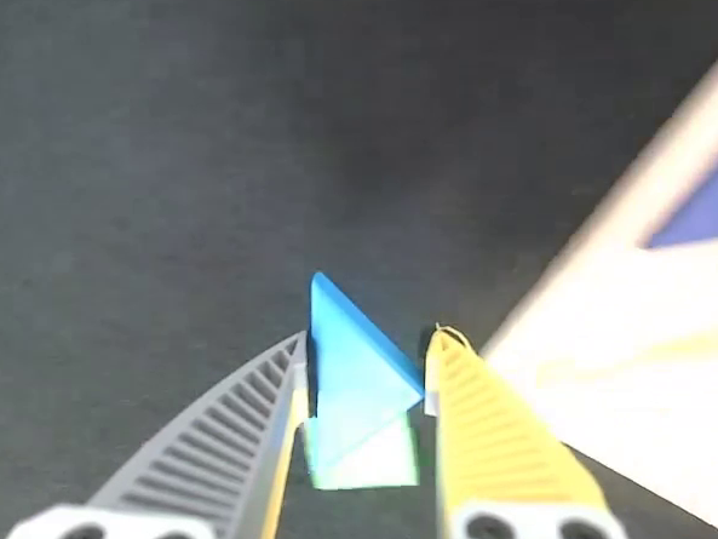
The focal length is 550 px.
<question>How far away from the viewer does the tray at pixel (615, 218) sit?</question>
<answer>approximately 15.3 centimeters</answer>
<question>Is point (638, 199) more than 30 centimeters from where the picture was taken? Answer yes or no.</question>
<answer>no</answer>
<question>closest to cam between point (371, 9) and point (161, 528)?</question>
<answer>point (161, 528)</answer>
